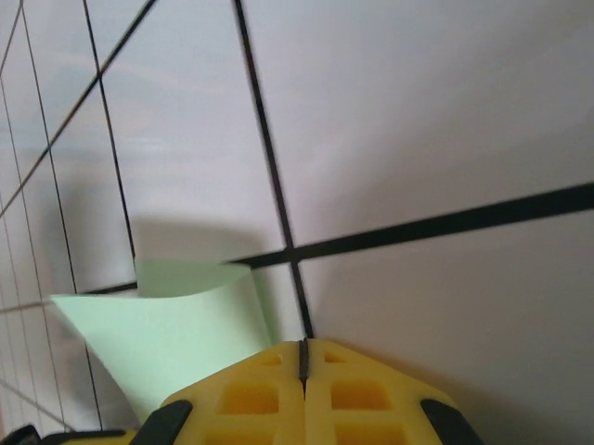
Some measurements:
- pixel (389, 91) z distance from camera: 7 centimetres
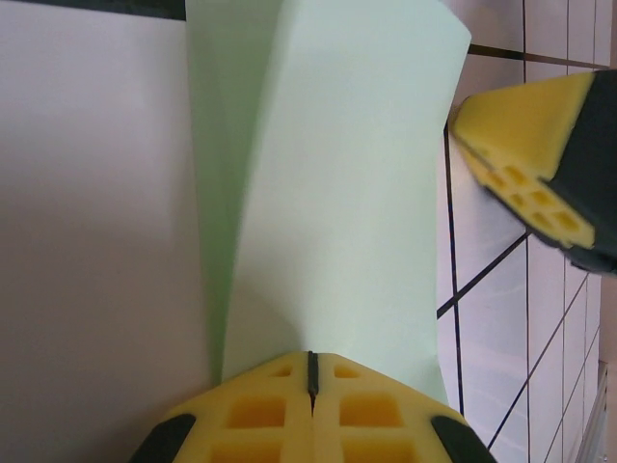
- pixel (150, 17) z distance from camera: 7 centimetres
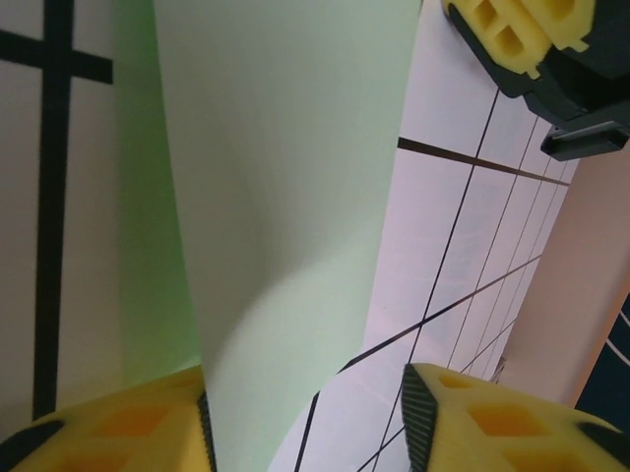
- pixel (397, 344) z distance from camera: 22 centimetres
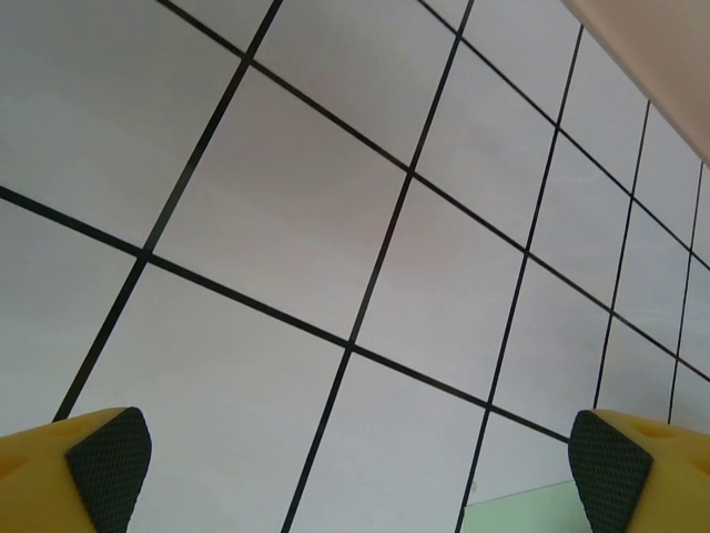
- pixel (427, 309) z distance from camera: 24 centimetres
